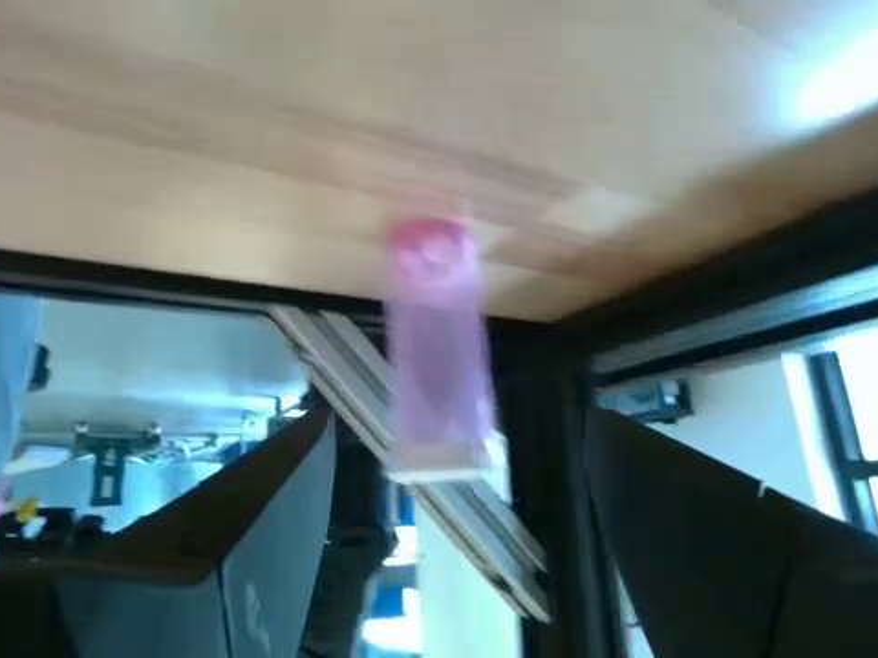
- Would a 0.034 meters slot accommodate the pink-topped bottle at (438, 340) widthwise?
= yes
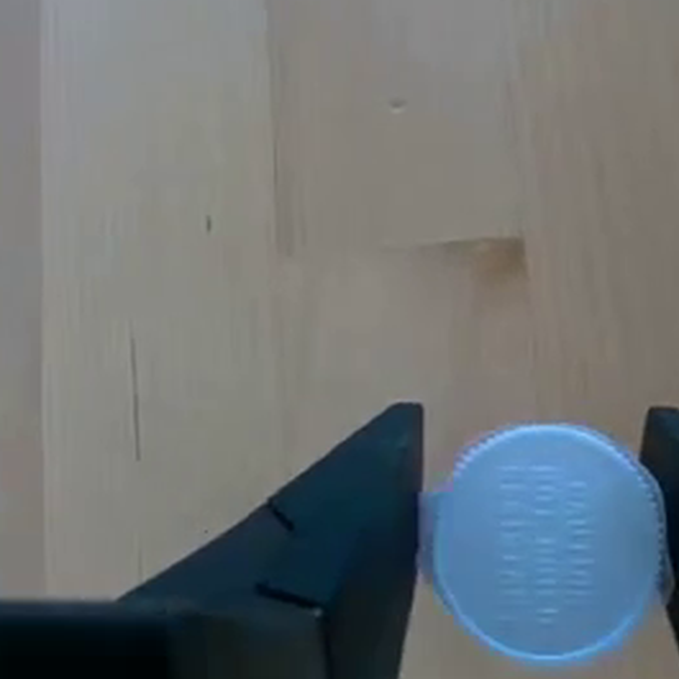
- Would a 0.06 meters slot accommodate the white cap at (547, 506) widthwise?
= yes
